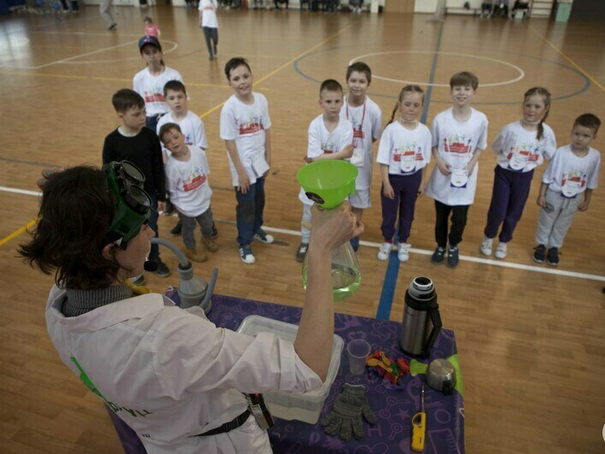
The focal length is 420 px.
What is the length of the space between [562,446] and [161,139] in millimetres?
3772

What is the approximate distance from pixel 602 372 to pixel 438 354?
1681 millimetres

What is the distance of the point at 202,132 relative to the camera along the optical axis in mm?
4319

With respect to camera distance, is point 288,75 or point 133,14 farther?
point 133,14

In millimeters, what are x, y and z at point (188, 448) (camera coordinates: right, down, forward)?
(-377, 729, 1370)

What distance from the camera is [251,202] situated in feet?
13.3

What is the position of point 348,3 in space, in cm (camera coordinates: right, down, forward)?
(232, -1127, 2106)

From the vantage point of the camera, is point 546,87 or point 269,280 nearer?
point 269,280

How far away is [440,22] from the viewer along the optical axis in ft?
59.8

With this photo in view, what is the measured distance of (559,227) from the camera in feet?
13.2

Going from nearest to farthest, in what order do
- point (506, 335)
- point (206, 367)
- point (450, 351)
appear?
point (206, 367)
point (450, 351)
point (506, 335)

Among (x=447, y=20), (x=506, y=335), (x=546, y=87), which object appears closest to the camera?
(x=506, y=335)

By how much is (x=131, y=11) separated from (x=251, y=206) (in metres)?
22.4

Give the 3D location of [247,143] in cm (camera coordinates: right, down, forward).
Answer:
(-52, -78, 388)

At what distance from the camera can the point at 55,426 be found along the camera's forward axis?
2736 millimetres

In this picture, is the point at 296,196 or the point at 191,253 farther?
the point at 296,196

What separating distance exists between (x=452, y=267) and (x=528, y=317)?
814 millimetres

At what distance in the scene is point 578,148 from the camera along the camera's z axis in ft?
12.2

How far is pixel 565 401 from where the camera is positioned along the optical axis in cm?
284

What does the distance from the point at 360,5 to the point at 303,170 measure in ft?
73.6

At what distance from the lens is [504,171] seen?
12.8 ft

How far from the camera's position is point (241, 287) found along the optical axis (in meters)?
3.91

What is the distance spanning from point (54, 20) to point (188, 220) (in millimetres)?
21038
